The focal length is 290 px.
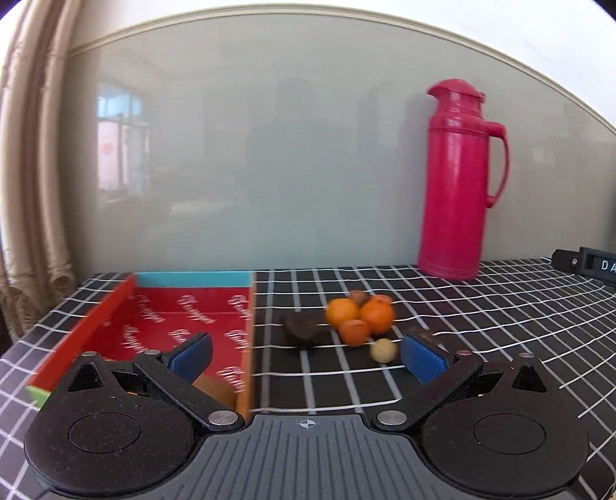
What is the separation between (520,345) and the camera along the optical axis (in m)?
0.279

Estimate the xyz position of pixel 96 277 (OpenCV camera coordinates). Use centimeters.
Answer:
(-41.7, 2.4, 45.6)

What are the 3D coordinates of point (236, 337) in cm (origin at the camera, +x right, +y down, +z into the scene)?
(-8.1, 8.1, 31.2)

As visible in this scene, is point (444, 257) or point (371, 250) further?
point (371, 250)

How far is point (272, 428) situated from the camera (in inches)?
2.25

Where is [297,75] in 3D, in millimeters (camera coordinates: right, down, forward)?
(-20, -364, 464)

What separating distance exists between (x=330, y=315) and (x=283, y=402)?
131 mm

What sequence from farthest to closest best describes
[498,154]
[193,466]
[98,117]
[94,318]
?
[498,154], [98,117], [94,318], [193,466]

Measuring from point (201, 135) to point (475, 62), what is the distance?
64.7 centimetres

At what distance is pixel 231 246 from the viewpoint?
550 mm

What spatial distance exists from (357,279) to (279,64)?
1.434ft

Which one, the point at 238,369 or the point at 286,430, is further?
the point at 238,369

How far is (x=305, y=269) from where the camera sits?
53.6cm

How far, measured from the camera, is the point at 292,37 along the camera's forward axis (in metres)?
0.435

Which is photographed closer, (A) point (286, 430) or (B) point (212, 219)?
(A) point (286, 430)

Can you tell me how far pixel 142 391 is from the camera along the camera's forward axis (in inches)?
3.14

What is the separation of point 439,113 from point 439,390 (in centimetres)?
52.6

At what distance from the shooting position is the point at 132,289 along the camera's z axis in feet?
1.059

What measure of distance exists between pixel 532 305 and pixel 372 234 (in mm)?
344

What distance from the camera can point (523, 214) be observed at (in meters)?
0.597

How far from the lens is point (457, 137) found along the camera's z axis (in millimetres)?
423

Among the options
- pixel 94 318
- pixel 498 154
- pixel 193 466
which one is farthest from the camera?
pixel 498 154

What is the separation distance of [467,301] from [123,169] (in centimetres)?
68.5
